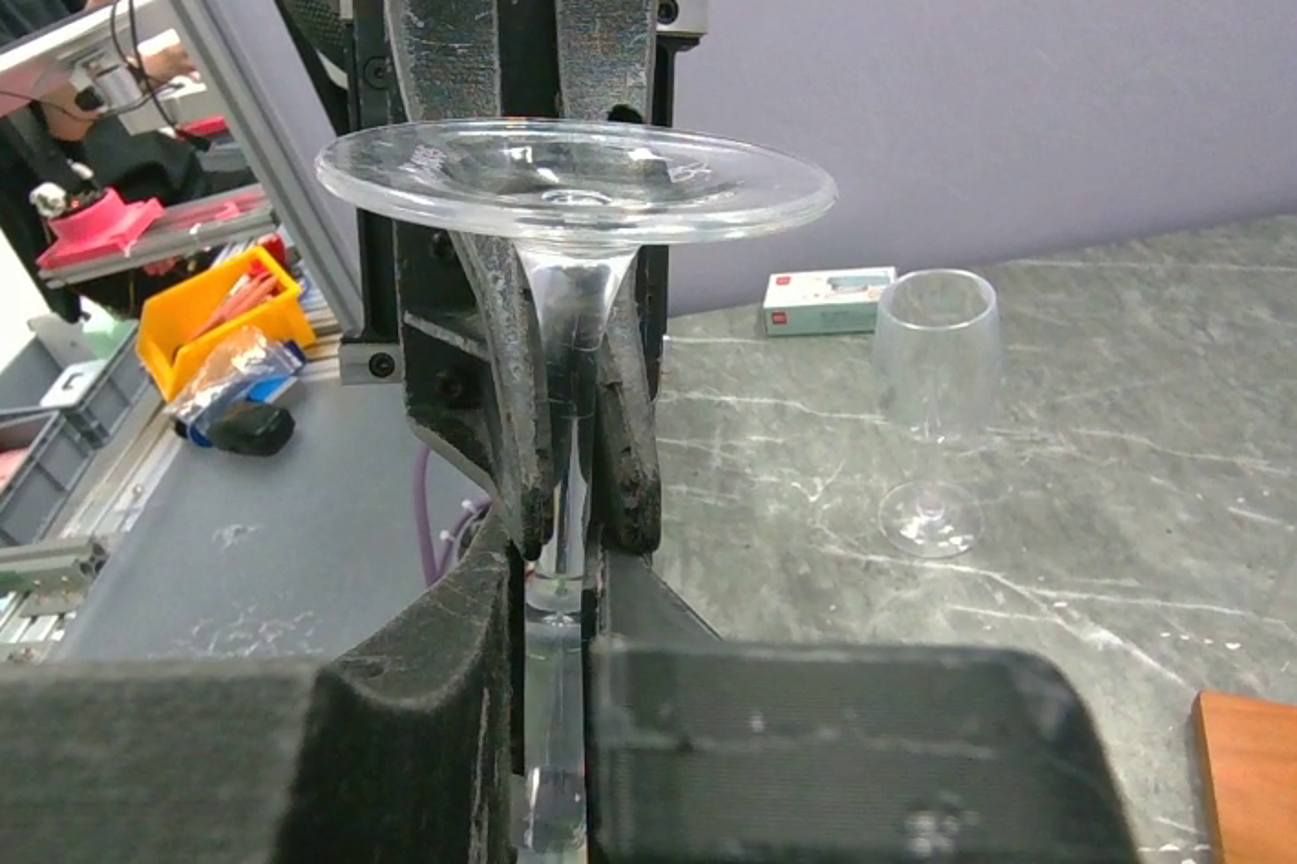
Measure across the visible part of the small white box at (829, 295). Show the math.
Physical span ~ 5.8 cm
Endpoints: (828, 271), (831, 333)
Apparent span = sqrt((831 - 828)**2 + (333 - 271)**2) = 62 px
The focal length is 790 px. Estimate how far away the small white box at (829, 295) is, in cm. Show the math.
Depth = focal length * physical span / apparent span = 790 * 5.8 / 62 = 73.9 cm
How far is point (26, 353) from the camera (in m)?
2.675
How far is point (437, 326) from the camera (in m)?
0.165
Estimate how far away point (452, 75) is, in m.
0.148
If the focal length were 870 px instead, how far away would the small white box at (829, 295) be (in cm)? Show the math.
Depth = focal length * physical span / apparent span = 870 * 5.8 / 62 = 81.4 cm
